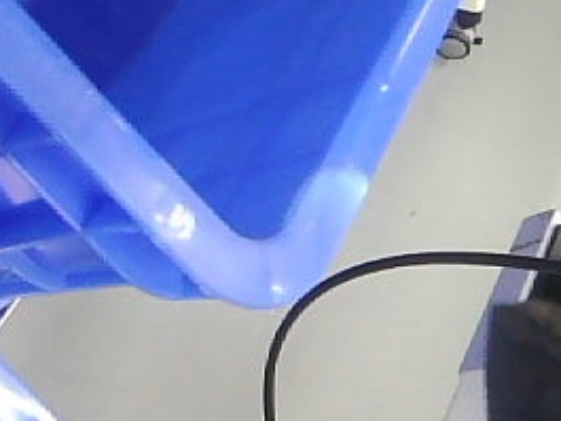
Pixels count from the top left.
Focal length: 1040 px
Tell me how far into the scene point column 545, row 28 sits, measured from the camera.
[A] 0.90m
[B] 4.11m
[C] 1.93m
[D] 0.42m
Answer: [C]
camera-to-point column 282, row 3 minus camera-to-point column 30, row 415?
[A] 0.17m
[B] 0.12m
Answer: [A]
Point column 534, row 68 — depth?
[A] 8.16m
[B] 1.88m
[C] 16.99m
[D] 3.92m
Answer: [B]
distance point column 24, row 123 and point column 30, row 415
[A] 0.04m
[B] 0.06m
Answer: [B]
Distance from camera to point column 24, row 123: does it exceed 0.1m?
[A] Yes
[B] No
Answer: [A]
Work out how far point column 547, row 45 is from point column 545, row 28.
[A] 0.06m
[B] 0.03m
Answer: [B]
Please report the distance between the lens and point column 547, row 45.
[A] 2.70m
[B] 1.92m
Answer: [B]
